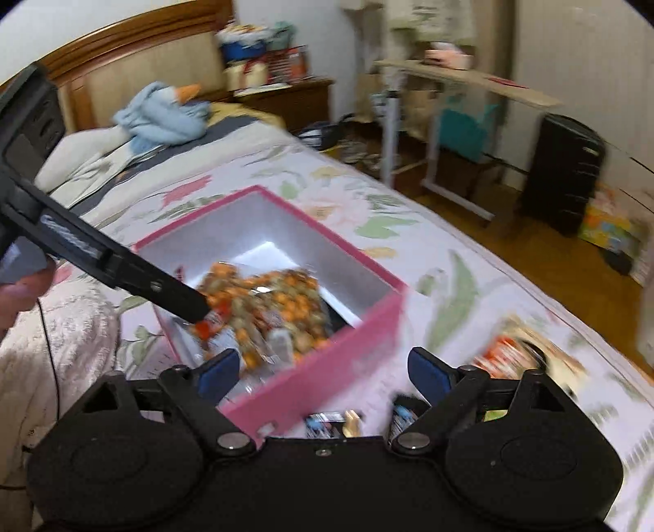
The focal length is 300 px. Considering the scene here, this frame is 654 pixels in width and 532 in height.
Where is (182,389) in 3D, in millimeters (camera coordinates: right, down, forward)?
(-39, 29, 76)

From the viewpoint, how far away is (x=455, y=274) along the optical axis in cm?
42.5

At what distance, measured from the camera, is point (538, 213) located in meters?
1.189

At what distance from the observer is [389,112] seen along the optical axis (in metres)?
0.926

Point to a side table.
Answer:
[449,77]

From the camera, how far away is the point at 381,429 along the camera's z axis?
285mm

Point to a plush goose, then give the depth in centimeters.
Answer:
(163, 114), 83.4 centimeters

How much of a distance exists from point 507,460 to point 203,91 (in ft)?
4.895

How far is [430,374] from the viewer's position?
107 millimetres

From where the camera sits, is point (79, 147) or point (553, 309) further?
point (79, 147)

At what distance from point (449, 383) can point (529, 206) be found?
1552mm

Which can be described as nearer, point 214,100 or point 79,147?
point 79,147

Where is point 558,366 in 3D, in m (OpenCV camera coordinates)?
(0.267, 0.090, 0.257)

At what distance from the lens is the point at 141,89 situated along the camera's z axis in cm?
91.2

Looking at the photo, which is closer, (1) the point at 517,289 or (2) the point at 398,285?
(2) the point at 398,285

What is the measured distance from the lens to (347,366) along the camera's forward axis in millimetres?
284

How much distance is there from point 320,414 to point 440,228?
38.5 centimetres

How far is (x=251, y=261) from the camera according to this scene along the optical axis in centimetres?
47.7

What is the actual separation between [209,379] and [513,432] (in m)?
0.094
